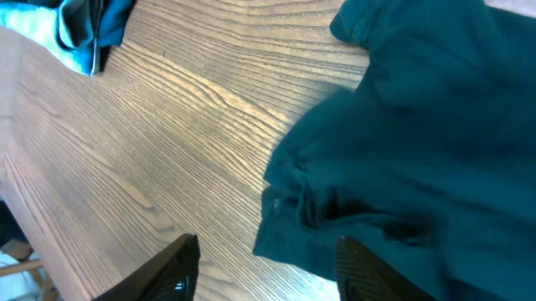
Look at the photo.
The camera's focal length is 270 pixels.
<question>Give me the fingertip distance to the cloth at 400,168. (Unit: inches)</question>
<answer>4.5 inches.</answer>
